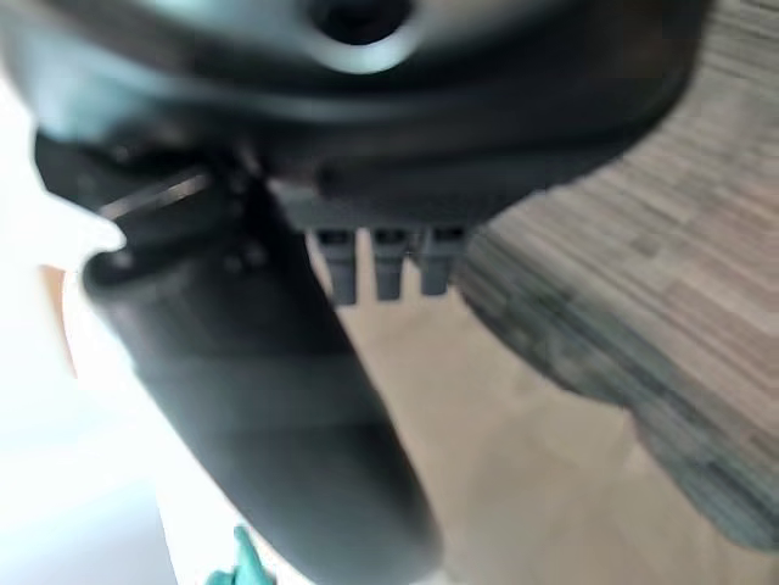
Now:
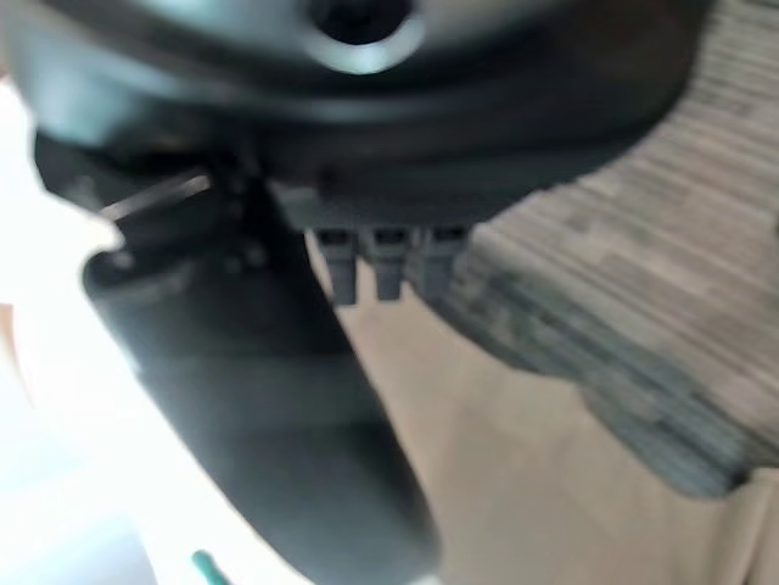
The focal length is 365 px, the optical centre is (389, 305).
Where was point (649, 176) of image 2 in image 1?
[730, 204]
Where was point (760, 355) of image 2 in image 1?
out of view
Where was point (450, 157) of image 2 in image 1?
on the gripper
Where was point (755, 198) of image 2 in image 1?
out of view
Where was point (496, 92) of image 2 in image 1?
on the gripper
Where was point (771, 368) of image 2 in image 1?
out of view
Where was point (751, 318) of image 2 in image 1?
out of view
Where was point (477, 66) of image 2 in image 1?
on the gripper
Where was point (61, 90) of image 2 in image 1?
on the gripper
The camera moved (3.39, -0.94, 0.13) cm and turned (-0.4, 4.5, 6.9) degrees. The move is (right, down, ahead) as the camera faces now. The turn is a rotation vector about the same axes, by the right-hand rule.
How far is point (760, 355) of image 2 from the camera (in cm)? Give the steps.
Match in image 1: out of view, so can't triangulate
Depth ≈ 55.4 cm
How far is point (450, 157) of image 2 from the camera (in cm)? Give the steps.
Match in image 1: it moves with the camera, so can't triangulate
Depth ≈ 5.2 cm
